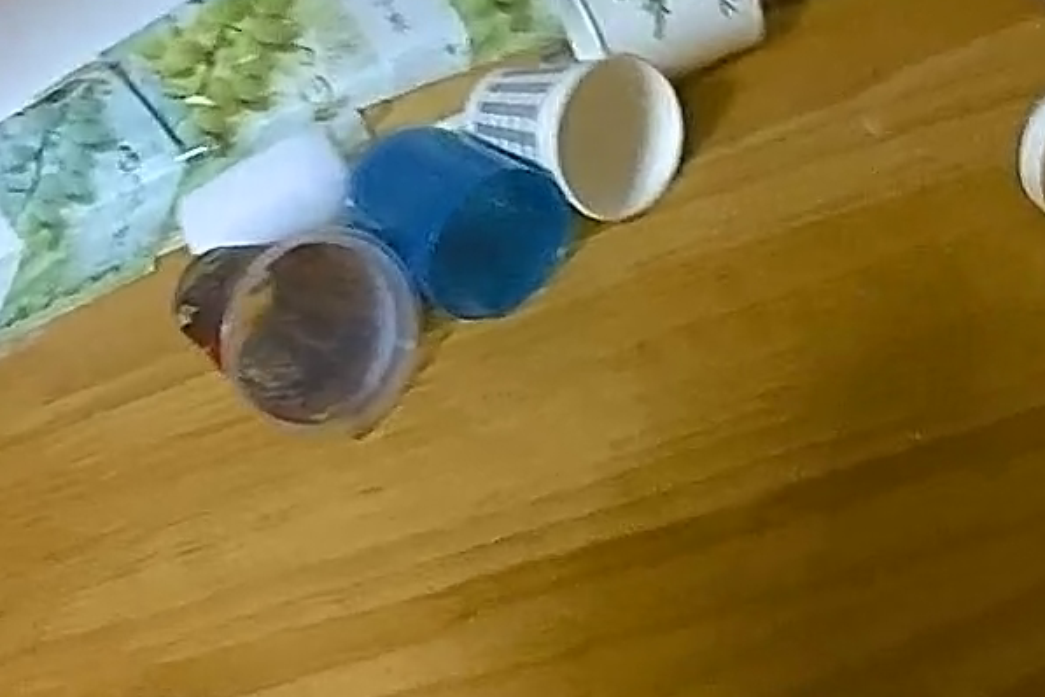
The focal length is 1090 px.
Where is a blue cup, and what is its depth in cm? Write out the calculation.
Position in the image: (469, 223)
Opposite edges: (404, 264), (516, 160)
Apparent size = √((516 − 404)² + (264 − 160)²) = 153 px
Real size ≈ 6.4 cm
Depth = focal length × real size / apparent size = 1090 × 6.4 / 153 = 45.6 cm
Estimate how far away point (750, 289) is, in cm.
41.7
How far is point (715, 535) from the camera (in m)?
0.358
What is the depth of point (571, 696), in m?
0.346
